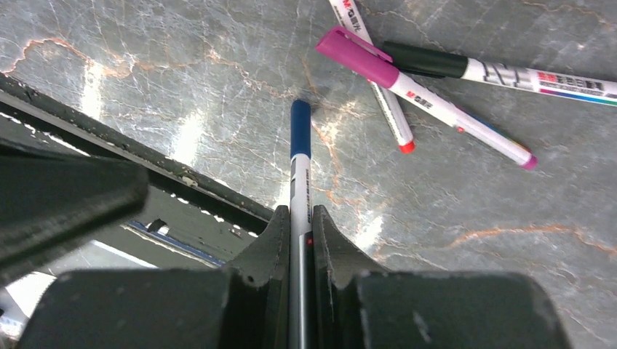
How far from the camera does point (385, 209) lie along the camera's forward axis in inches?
9.08

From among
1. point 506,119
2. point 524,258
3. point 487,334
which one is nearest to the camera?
point 487,334

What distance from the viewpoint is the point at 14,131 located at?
24.7 centimetres

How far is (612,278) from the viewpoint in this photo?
0.765ft

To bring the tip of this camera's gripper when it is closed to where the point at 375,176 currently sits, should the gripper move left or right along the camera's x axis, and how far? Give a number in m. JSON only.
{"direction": "right", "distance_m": 0.048}

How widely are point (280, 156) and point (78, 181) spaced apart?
0.464 feet

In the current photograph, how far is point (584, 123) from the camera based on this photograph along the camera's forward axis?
16.8 centimetres

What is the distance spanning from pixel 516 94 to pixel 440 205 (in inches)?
3.38

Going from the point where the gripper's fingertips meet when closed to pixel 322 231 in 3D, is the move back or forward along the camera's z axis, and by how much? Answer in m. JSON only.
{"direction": "back", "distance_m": 0.050}

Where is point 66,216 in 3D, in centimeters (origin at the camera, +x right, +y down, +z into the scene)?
(-6.1, 1.0, 7.9)

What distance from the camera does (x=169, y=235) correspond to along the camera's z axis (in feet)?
0.972

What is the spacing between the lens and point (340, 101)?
18.5 cm

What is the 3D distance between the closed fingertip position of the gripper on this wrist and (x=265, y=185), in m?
0.093

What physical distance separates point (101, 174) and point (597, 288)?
33.4 cm

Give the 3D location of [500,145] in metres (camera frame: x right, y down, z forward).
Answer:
(0.106, -0.016, 0.171)

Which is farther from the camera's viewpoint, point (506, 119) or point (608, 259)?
point (608, 259)

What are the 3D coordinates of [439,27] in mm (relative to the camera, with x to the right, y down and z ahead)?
(65, -72, 153)

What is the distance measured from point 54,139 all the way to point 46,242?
0.218m

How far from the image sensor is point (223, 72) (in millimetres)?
187

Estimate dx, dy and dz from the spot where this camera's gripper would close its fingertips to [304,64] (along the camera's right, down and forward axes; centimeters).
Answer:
(0.0, -7.9, 2.6)

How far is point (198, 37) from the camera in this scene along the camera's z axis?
6.94 inches

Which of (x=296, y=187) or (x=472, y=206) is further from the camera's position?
(x=472, y=206)

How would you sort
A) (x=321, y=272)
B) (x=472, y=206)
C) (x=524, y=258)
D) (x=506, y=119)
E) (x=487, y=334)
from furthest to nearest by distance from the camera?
1. (x=524, y=258)
2. (x=472, y=206)
3. (x=506, y=119)
4. (x=321, y=272)
5. (x=487, y=334)

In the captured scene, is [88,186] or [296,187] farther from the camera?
[296,187]

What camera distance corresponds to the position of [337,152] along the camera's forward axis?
0.207 m

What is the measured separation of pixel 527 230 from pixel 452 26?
0.156m

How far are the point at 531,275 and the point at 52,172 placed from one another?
1.003 feet
